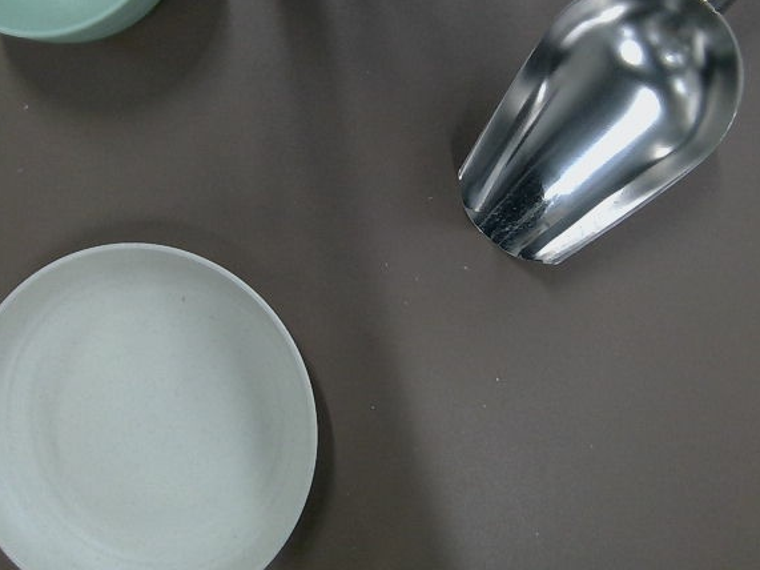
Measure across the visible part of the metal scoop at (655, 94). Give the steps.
True span ≈ 9.6 cm
Opposite edges: (555, 21), (719, 142)
Apparent span = √((719 - 555)² + (142 - 21)²) = 204 px
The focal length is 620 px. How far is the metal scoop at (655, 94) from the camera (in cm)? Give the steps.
Distance = focal length · true span / apparent span = 620 · 9.6 / 204 = 29.2 cm
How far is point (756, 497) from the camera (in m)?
0.32
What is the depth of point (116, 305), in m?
0.35
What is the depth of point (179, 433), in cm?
34.8
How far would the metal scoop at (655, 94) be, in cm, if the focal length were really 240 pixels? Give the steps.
Distance = focal length · true span / apparent span = 240 · 9.6 / 204 = 11.3 cm
